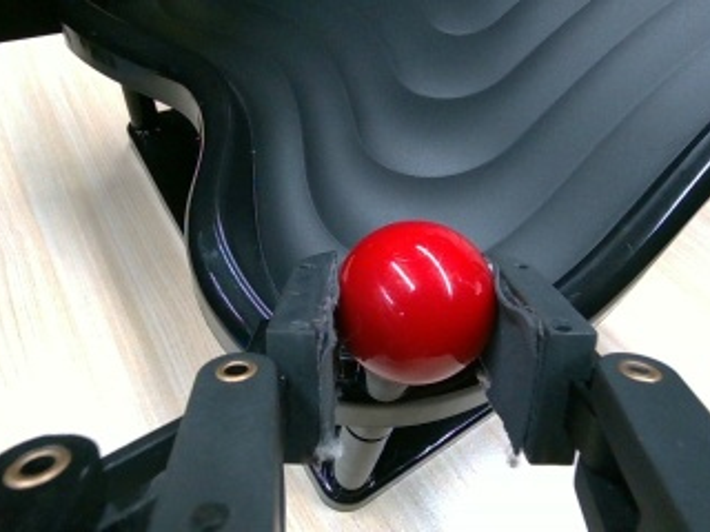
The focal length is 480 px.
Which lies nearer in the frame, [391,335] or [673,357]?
[391,335]

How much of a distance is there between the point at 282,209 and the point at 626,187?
97mm

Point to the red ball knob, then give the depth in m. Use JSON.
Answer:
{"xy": [413, 300], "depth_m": 0.085}

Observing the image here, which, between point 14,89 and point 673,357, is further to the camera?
point 14,89

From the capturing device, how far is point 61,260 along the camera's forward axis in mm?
263

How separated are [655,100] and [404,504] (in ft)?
0.581

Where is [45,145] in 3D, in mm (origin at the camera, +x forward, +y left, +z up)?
(317, 202, 79)

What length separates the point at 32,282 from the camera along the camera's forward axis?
25.3 centimetres

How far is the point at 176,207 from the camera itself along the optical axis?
280mm

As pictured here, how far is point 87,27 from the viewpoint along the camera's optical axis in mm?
196

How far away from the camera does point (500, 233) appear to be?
0.137m

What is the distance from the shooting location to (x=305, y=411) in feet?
0.249

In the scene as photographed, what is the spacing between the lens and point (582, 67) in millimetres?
143

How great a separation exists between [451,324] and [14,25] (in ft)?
1.508

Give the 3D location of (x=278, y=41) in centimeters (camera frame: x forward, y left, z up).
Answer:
(18.5, 2.9, 8.6)

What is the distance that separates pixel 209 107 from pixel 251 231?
2.09 inches

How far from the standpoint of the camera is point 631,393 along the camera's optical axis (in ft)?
0.208
